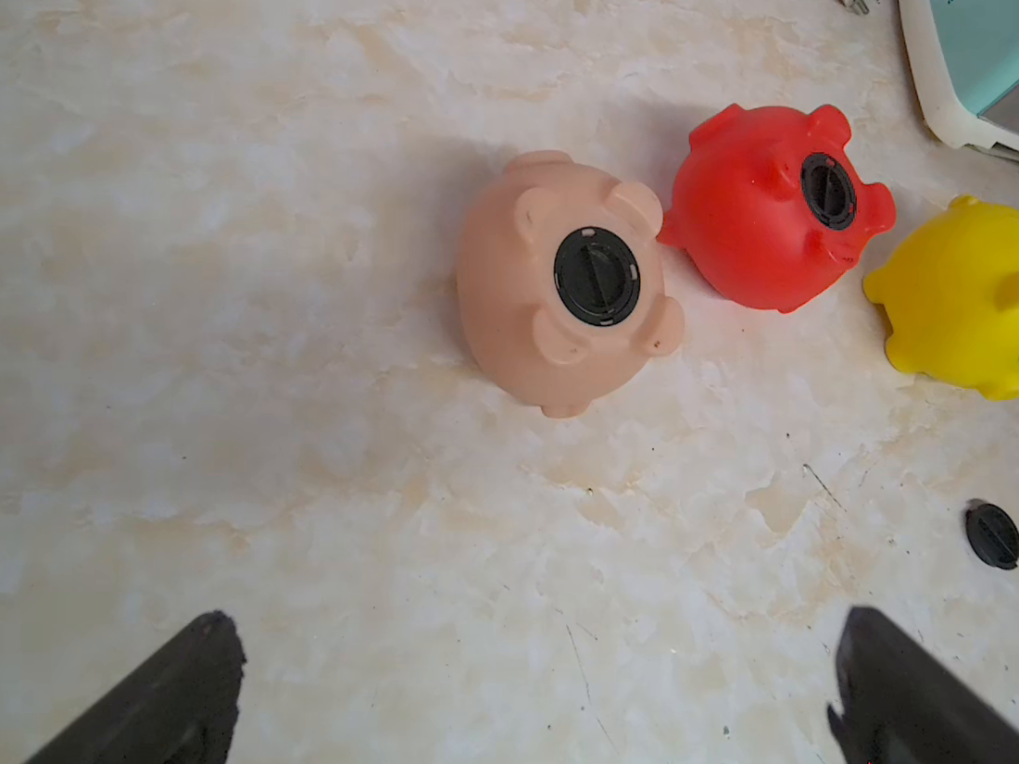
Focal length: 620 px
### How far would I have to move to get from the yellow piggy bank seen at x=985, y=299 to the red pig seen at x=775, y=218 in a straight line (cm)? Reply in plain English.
14.8 centimeters or so.

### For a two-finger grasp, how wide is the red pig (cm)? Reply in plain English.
My estimate is 11.3 centimeters.

